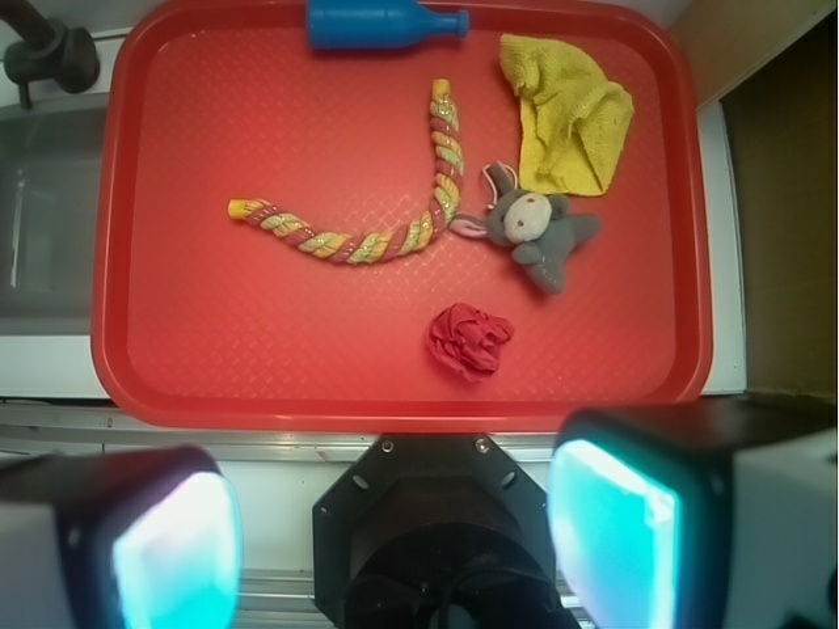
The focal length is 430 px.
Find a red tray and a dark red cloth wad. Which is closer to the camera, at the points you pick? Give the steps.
Red tray: pixel (262, 355), depth ≈ 28.6 cm
Dark red cloth wad: pixel (469, 338), depth ≈ 24.7 cm
Compare the depths: 24.7 < 28.6
Closer: dark red cloth wad
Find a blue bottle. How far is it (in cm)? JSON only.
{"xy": [379, 22], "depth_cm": 27.4}
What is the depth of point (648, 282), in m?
0.292
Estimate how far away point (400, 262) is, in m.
0.289
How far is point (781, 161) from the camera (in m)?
0.260
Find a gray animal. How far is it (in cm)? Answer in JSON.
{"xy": [538, 229], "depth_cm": 25.5}
